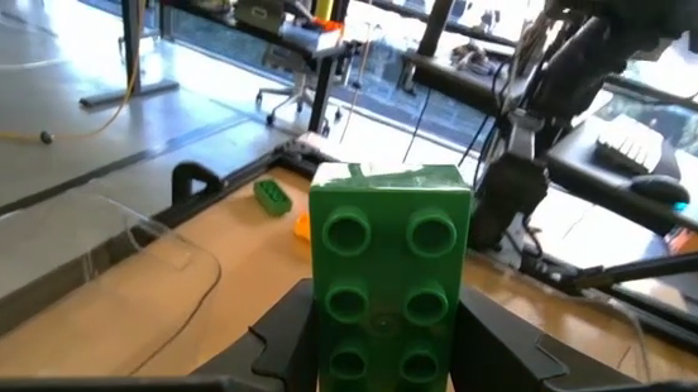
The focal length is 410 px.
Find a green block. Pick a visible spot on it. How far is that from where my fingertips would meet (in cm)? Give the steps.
Where the fingertips would meet: pixel (382, 303), depth ≈ 11.0 cm
Green block: pixel (392, 291), depth ≈ 8.8 cm
Ahead = object depth - fingertip depth = 8.8 - 11.0 = -2.2 cm
Right of the fingertips ≈ 0.0 cm
Down from the fingertips ≈ -0.6 cm
Total distance = √(ahead² + right² + down²) = √((-2.2)² + 0.0² + (-0.6)²) = 2.3 cm
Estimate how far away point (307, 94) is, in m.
3.124
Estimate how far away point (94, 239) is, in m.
0.476
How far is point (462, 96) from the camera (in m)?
1.019
